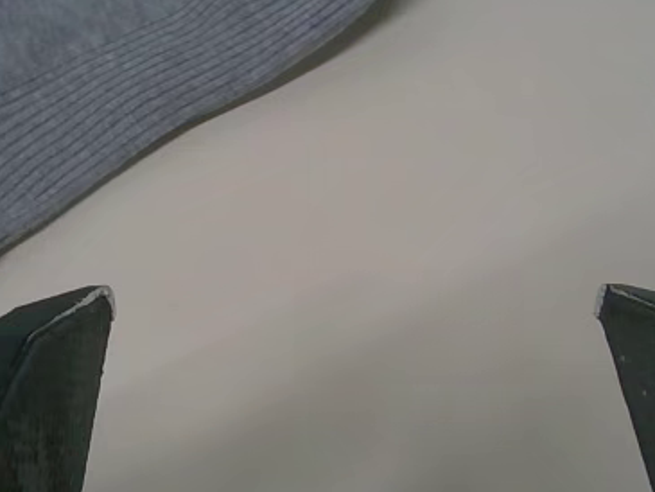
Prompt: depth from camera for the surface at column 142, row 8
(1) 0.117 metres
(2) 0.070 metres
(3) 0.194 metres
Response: (3) 0.194 metres

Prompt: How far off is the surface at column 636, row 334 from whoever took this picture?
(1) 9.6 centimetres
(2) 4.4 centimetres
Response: (1) 9.6 centimetres

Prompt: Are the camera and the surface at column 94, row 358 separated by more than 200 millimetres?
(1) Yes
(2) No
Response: (2) No

